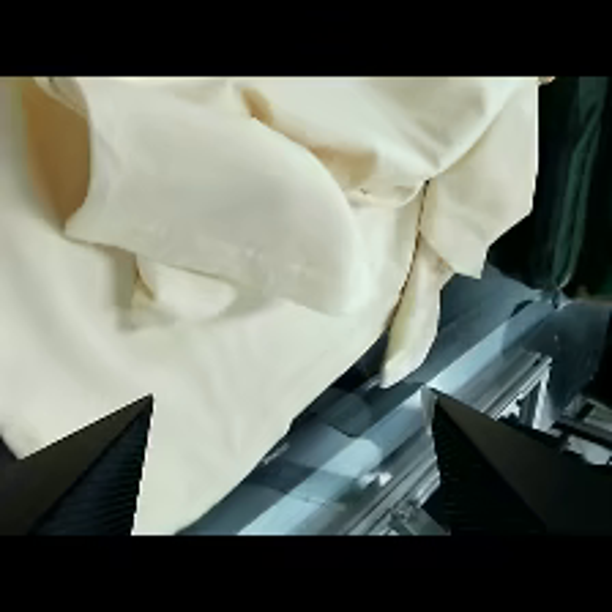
depth at the surface at (50, 187): 25.2 centimetres
distance from camera to the surface at (501, 247): 68.3 centimetres
sensor-to-surface at (72, 392) distance: 28.8 centimetres
the surface at (132, 342) distance from lens: 30.6 centimetres
the surface at (547, 353) depth: 85.3 centimetres
the surface at (321, 241) range from camera: 31.7 centimetres
